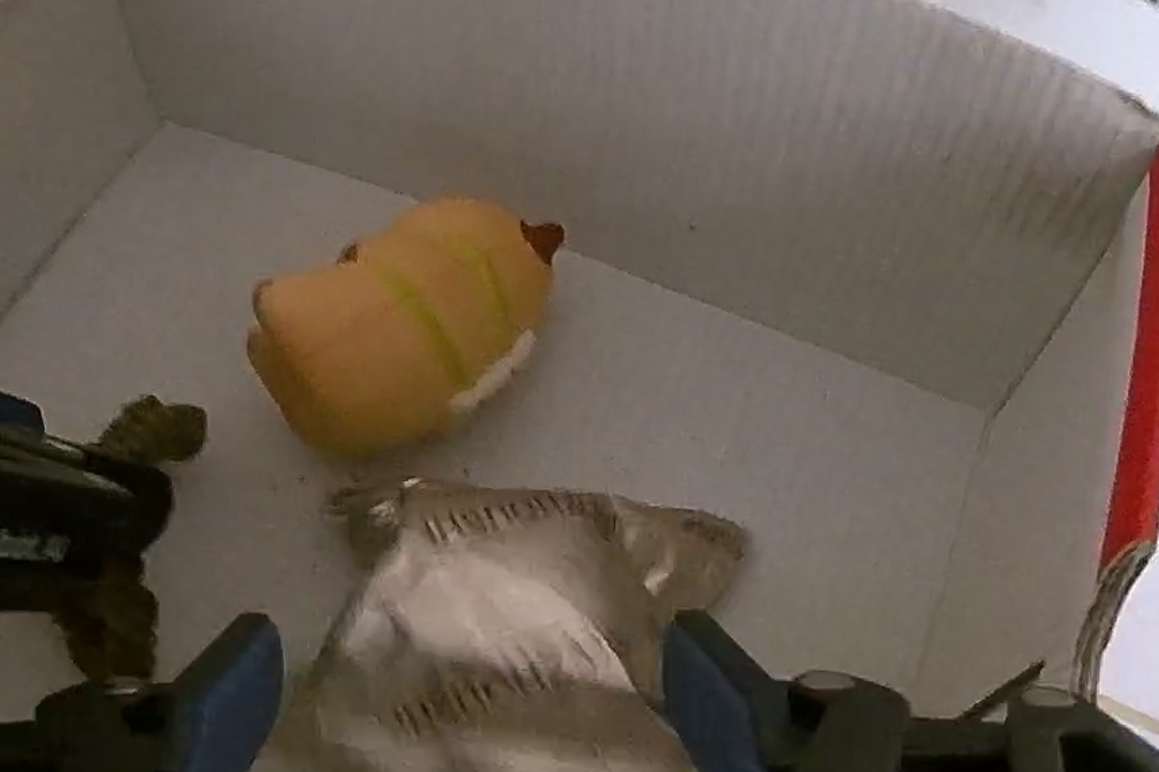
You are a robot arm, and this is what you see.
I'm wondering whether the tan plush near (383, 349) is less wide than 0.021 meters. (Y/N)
N
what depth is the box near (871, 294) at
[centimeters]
23.4 centimeters
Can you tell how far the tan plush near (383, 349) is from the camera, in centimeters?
21.6 centimeters
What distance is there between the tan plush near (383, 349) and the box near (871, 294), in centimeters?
11.9 centimeters
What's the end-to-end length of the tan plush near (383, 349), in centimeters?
7.5 centimeters
